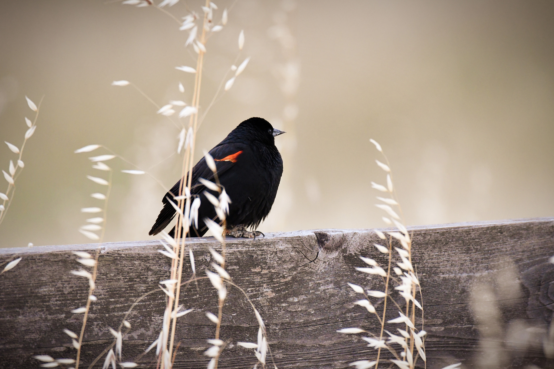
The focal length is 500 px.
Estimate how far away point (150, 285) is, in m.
0.326
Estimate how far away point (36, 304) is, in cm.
30.8
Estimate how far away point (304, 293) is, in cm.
34.8
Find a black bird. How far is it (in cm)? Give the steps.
Pixel: (237, 179)
Edge pixels: (173, 236), (281, 131)
Size in the image = sqrt((281 - 173)^2 + (236 - 131)^2) = 151 px
Actual size: about 15.5 cm
Distance = focal length * actual size / size in the image = 500 * 15.5 / 151 = 51.3 cm
